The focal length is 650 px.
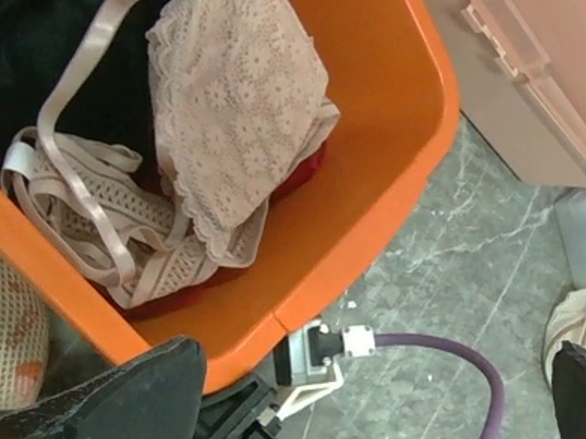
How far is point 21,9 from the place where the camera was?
0.951 feet

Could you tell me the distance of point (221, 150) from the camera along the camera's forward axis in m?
0.34

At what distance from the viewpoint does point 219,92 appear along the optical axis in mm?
344

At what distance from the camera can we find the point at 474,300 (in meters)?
0.59

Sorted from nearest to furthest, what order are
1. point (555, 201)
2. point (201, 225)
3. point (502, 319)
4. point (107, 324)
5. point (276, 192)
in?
point (107, 324), point (201, 225), point (276, 192), point (502, 319), point (555, 201)

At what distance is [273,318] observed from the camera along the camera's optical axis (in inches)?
13.01

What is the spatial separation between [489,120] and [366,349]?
0.28 m

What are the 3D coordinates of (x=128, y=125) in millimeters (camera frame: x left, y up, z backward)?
(76, 44, -326)

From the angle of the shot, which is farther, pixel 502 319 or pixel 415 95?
pixel 502 319

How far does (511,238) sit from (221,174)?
15.23 inches

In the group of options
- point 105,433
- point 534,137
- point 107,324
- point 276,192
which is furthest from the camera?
point 534,137

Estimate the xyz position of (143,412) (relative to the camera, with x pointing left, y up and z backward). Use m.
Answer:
(0.026, -0.035, -0.118)

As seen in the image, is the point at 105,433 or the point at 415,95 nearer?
the point at 105,433

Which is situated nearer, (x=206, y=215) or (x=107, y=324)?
(x=107, y=324)

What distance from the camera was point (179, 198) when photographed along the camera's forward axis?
1.060 ft

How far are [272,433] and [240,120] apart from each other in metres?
0.17

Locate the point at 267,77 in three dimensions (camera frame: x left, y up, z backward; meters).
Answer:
(0.012, 0.078, -0.371)

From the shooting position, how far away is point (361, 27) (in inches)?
16.90

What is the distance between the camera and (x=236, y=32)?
0.34 meters

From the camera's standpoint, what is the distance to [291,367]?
1.209ft

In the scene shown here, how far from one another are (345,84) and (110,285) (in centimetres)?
22.3

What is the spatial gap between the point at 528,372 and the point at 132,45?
1.675 ft

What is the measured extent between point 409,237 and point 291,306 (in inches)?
9.17
